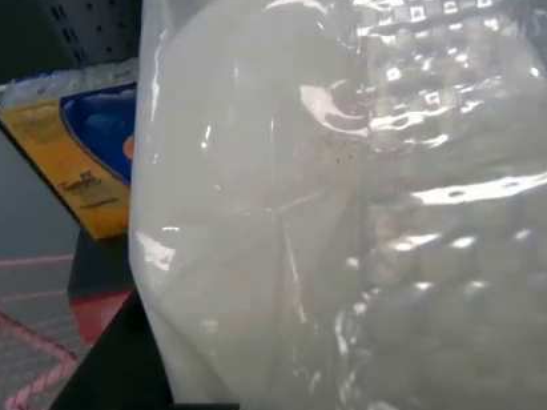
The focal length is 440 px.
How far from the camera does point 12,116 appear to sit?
1.075ft

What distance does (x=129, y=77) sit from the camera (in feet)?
1.088

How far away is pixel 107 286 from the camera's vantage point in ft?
1.286

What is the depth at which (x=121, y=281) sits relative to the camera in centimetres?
39.6
